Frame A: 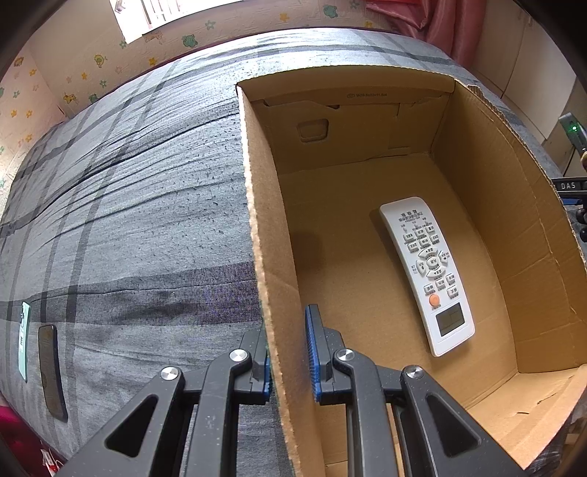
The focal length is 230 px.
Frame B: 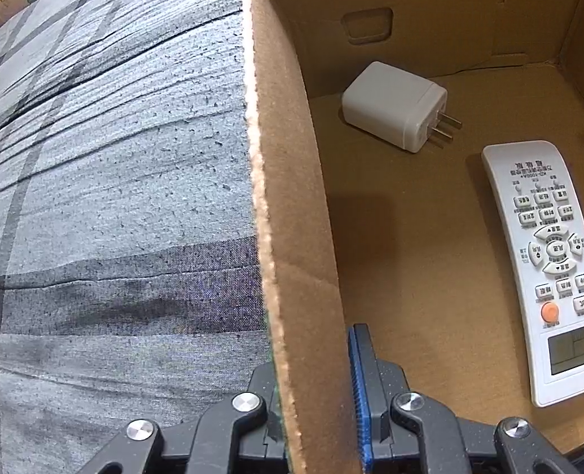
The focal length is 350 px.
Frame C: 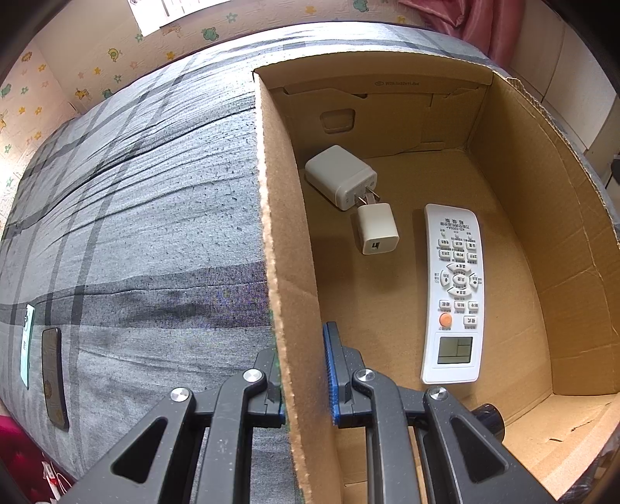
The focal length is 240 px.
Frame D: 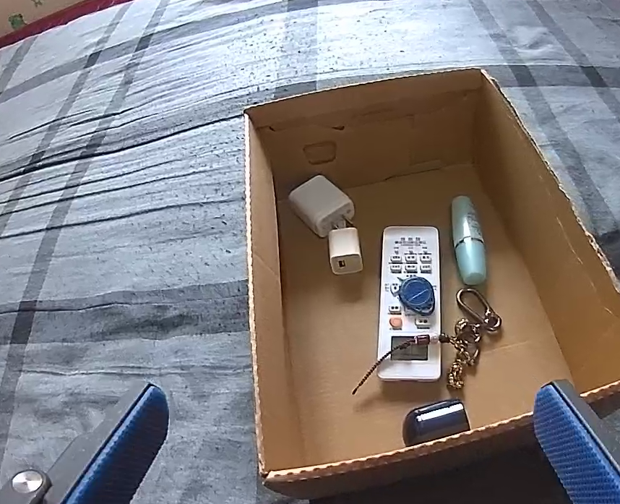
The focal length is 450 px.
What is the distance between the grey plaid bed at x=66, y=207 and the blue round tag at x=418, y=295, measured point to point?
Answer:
45.5 centimetres
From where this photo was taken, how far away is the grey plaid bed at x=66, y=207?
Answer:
52.3 centimetres
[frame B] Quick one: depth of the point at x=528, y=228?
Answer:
13.7 centimetres
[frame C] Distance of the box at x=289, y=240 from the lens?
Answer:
8.8 centimetres
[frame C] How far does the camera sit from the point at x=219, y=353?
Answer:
16.8 centimetres
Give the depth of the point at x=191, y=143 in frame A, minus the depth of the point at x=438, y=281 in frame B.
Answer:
12.4 centimetres
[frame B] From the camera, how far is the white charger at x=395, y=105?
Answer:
17.5 centimetres
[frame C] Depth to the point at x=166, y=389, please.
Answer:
15.8 centimetres
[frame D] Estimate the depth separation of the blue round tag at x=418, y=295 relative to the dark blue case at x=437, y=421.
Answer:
6.7 centimetres
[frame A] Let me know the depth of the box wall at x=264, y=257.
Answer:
8.2 centimetres
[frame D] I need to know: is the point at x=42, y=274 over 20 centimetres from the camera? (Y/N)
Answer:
Y
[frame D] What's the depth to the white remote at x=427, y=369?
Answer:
31.3 centimetres
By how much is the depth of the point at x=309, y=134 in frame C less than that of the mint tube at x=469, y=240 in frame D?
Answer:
17.1 centimetres
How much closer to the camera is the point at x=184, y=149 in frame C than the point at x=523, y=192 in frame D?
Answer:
5.1 centimetres
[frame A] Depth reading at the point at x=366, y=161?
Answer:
22.9 centimetres
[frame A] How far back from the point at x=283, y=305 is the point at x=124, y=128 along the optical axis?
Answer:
27.9 centimetres
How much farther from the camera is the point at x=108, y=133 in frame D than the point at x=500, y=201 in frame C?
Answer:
43.2 centimetres
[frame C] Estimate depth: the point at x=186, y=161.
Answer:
26.5 centimetres
